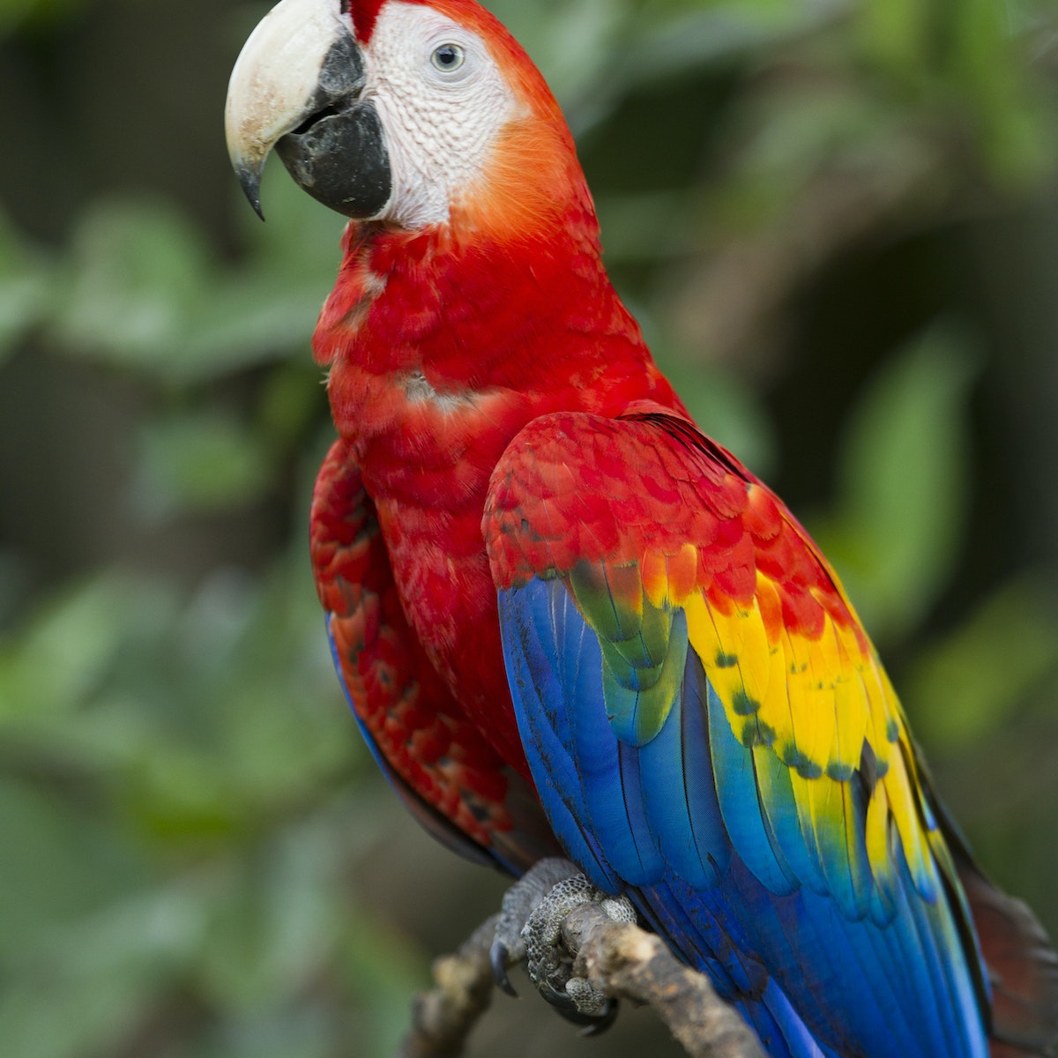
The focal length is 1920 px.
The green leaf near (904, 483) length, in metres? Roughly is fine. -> 0.14 metres
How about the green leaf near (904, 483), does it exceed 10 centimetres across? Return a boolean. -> false
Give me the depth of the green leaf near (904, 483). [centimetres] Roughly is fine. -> 86 centimetres
